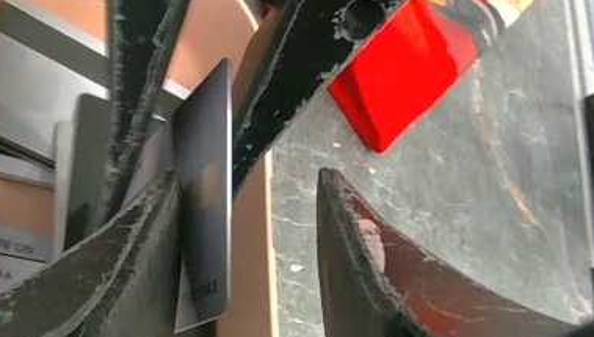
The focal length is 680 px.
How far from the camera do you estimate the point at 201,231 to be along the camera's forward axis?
13.8 centimetres

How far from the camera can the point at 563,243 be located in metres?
0.445

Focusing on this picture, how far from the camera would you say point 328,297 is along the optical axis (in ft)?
0.389

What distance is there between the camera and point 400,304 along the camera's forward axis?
79 millimetres

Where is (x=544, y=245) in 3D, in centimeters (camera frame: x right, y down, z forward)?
(14.9, 4.5, 42.7)

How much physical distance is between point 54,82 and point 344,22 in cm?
13.2

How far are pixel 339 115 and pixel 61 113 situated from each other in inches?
6.07

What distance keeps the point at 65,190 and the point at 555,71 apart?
17.81 inches

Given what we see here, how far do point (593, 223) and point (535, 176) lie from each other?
0.065 meters

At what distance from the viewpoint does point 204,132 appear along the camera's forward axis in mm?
146

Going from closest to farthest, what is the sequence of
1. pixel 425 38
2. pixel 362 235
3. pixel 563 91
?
pixel 362 235, pixel 425 38, pixel 563 91

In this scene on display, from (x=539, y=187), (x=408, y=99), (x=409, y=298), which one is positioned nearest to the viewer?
(x=409, y=298)

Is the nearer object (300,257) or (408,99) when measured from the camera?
(300,257)

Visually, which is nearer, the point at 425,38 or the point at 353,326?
the point at 353,326

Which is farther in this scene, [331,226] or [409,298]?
[331,226]

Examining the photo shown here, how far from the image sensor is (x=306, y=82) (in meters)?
0.136

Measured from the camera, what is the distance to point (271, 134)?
14.3 centimetres

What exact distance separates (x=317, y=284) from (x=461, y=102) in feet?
0.632

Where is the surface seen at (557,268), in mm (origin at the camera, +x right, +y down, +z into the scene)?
(156, 59, 427)

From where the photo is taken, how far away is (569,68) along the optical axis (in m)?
0.577

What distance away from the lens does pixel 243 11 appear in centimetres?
24.9

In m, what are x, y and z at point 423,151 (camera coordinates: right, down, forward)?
(0.069, -0.010, 0.378)

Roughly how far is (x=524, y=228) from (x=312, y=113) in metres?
0.170
